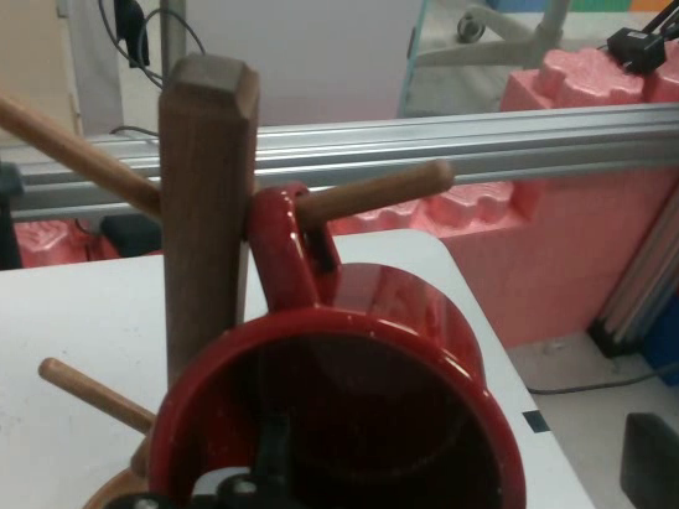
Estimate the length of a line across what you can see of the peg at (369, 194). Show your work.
True size ≈ 4.4 cm
Endpoints: (297, 214), (452, 172)
Size in pixels = √((452 - 297)² + (214 - 172)²) = 161 px
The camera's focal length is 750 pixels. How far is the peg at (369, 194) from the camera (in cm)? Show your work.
Distance from the camera = focal length × true size / size in pixels = 750 × 4.4 / 161 = 20.5 cm
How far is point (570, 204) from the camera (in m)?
1.112
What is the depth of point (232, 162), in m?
0.193
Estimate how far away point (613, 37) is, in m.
1.074
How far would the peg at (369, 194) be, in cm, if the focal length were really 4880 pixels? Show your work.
Distance from the camera = focal length × true size / size in pixels = 4880 × 4.4 / 161 = 133.4 cm
